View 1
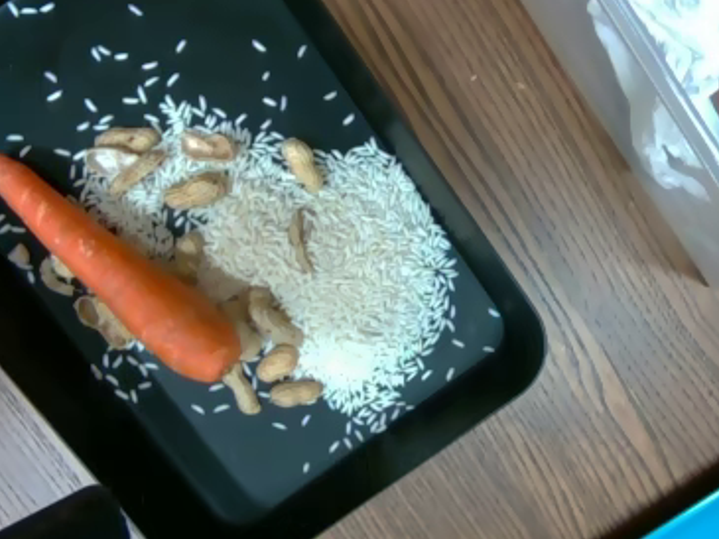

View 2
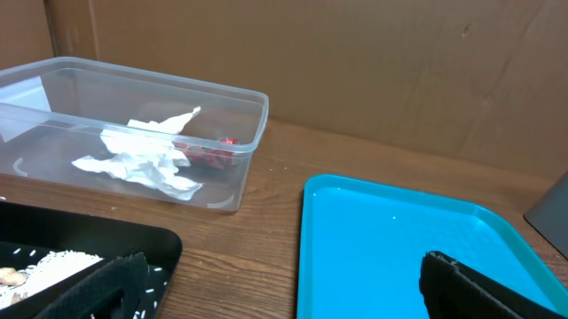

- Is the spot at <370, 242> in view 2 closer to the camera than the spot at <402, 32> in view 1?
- Nope
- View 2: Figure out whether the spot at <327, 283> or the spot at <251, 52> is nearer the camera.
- The spot at <327, 283>
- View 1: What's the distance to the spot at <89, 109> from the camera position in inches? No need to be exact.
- 12 inches
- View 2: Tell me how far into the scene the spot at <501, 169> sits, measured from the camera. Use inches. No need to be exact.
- 24 inches
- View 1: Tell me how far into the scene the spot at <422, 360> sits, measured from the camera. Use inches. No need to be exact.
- 12 inches
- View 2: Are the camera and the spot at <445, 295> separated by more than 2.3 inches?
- Yep
